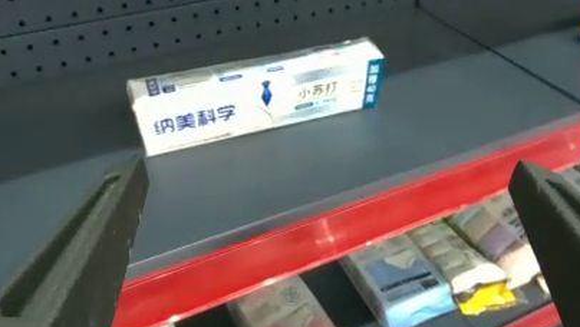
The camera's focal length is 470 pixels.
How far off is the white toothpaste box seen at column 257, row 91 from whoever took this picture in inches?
About 16.3 in.
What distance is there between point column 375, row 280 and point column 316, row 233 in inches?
About 17.1 in.
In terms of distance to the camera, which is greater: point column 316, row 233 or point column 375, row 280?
Point column 375, row 280.
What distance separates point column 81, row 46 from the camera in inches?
About 21.2 in.
